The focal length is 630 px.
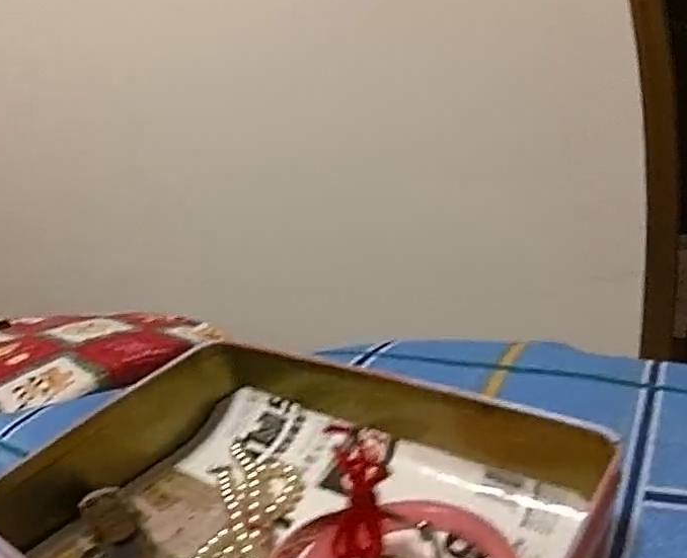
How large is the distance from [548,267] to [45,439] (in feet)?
3.611

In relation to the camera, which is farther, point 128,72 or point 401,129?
point 128,72

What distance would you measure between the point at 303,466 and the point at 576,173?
1045mm

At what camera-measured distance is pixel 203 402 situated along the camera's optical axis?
0.966 ft

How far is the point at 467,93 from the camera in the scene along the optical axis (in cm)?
117.2

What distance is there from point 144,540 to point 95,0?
150.4 cm

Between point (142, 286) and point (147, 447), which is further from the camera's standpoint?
point (142, 286)

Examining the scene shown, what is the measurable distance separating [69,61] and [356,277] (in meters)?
0.921

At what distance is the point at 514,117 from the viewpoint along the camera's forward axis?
1.155m

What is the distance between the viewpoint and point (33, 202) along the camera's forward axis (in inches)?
65.11

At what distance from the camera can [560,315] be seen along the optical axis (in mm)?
1249

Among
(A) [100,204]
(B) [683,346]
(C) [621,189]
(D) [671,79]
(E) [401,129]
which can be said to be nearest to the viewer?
(D) [671,79]

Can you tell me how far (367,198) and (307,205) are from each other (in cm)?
13.8

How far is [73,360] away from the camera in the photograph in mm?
475

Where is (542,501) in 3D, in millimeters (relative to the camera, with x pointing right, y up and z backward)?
(77, -79, -215)

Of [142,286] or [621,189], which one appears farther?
[142,286]

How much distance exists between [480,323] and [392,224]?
0.916 feet

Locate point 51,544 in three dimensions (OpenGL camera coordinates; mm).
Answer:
(-122, -106, -220)

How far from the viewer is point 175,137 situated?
4.685ft

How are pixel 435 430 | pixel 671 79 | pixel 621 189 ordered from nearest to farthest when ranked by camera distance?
1. pixel 435 430
2. pixel 671 79
3. pixel 621 189

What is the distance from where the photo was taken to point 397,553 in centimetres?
20.7

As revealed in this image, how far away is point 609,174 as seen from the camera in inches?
44.05

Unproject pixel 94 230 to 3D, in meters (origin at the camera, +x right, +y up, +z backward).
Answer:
(-0.663, 0.157, -1.607)
